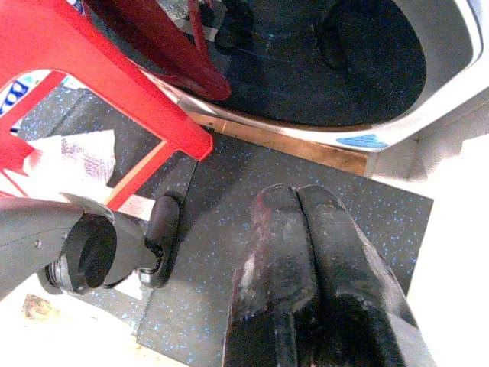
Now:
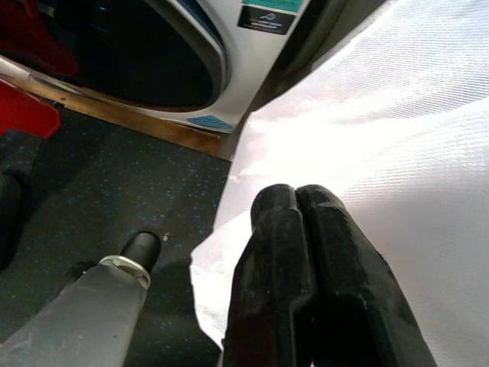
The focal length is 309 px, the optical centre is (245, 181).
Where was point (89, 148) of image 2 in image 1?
[238, 171]
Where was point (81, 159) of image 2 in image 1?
[230, 181]
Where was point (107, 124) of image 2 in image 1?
[254, 146]
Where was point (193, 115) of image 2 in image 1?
[349, 134]
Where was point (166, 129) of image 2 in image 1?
[309, 150]
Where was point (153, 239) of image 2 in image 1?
hidden
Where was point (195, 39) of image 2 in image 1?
[448, 44]
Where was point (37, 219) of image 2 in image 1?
[191, 238]
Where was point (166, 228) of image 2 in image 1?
hidden
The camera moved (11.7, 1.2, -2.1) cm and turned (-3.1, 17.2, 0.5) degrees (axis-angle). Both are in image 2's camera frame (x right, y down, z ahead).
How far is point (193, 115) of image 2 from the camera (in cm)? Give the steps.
Match in image 1: (349, 134)
Lens distortion: small
With the camera's turn undone = (349, 134) rotated by (3.1, -17.2, -0.5) degrees = (253, 119)
Disparity in x = 253 - 193 = 60 px
Pixels from centre = 253 - 245 = 8 px
Depth = (focal length · move right - pixels from centre · move ahead) / disparity = (309 · 11.7 - 8 · (-2.1)) / 60 = (3615.3 - (-16.8)) / 60 = 3632.1 / 60 = 60.5 cm
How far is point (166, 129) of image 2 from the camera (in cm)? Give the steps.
Match in image 1: (309, 150)
Lens distortion: small
With the camera's turn undone = (309, 150) rotated by (3.1, -17.2, -0.5) degrees = (215, 133)
Disparity in x = 215 - 166 = 49 px
Pixels from centre = 215 - 245 = -30 px
Depth = (focal length · move right - pixels from centre · move ahead) / disparity = (309 · 11.7 - (-30) · (-2.1)) / 49 = (3615.3 - 63) / 49 = 3552.3 / 49 = 72.5 cm
